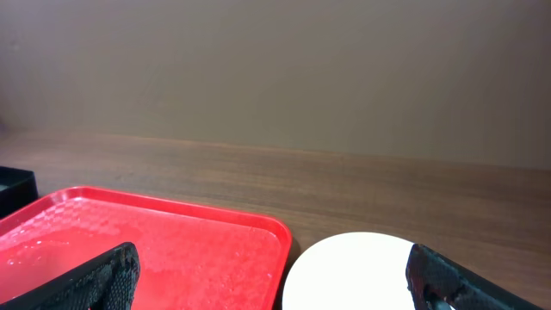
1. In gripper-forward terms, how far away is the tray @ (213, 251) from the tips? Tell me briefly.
Looks like 19.6 centimeters.
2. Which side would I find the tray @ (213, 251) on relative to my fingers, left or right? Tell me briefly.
Left, no doubt.
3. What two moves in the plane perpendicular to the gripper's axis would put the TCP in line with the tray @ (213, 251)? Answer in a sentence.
Move the gripper 7.7 centimeters to the left and 18.6 centimeters down.
